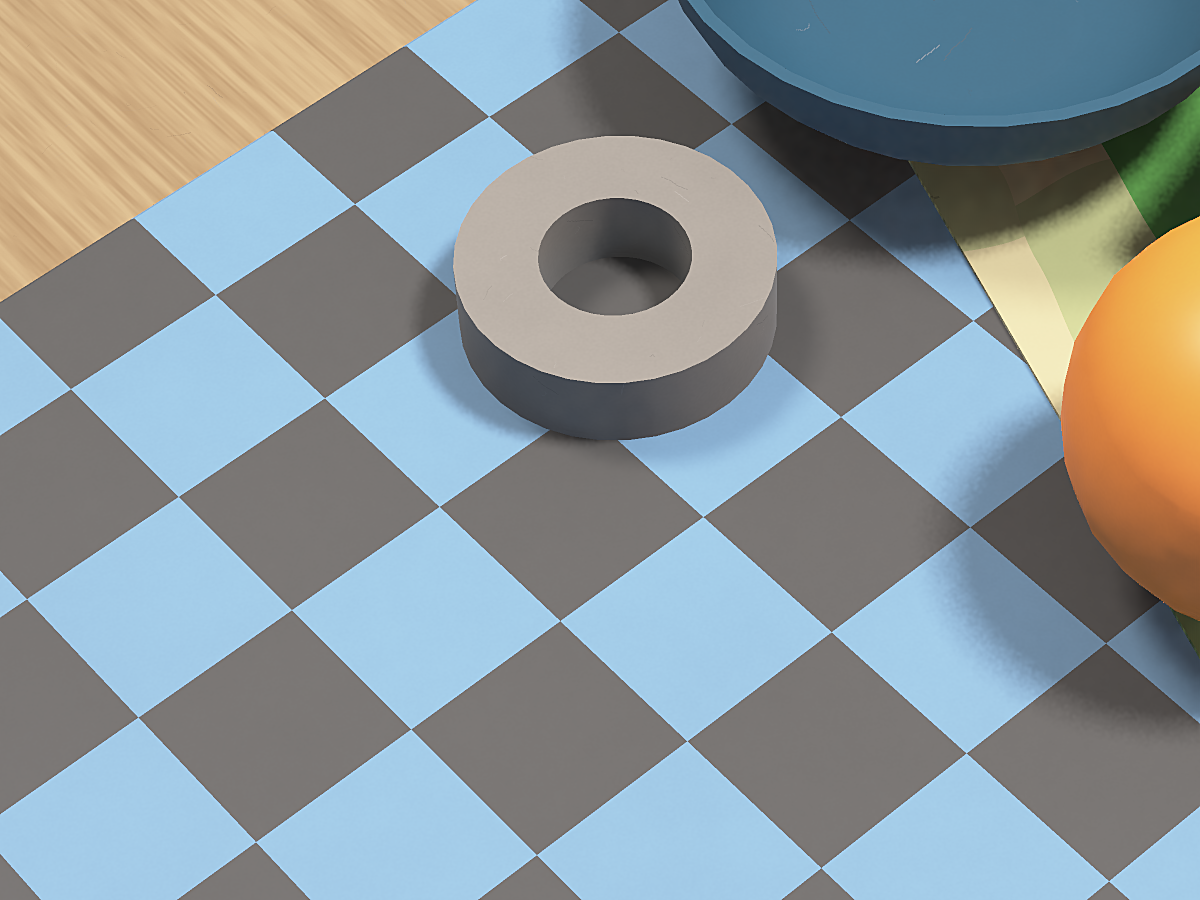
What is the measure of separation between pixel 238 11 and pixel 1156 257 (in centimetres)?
146.9

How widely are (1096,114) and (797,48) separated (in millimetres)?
87

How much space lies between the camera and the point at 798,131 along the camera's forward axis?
78.2 centimetres

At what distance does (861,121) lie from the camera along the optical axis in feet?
2.401

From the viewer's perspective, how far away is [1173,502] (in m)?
0.650

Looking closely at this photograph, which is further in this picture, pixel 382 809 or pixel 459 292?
pixel 459 292

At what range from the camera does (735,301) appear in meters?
0.729

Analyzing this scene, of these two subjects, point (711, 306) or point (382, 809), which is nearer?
point (382, 809)

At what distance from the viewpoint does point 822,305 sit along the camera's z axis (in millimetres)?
752

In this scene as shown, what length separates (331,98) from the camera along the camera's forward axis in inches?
31.23

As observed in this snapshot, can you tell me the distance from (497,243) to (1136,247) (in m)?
0.136

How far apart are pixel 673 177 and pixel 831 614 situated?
4.15 inches

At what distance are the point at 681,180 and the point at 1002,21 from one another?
0.093 m

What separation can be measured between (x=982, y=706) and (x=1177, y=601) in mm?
45

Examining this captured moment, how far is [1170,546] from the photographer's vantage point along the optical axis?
65.5 centimetres

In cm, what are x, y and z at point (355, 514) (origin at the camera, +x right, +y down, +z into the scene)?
(-5.0, 1.3, 72.3)

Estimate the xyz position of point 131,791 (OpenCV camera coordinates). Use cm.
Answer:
(-9.0, 6.6, 68.5)

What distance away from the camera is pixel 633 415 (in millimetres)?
726

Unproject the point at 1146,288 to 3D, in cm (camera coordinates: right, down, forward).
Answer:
(10.2, -3.0, 66.2)

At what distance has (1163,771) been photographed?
679mm

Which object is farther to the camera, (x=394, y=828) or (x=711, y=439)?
(x=711, y=439)
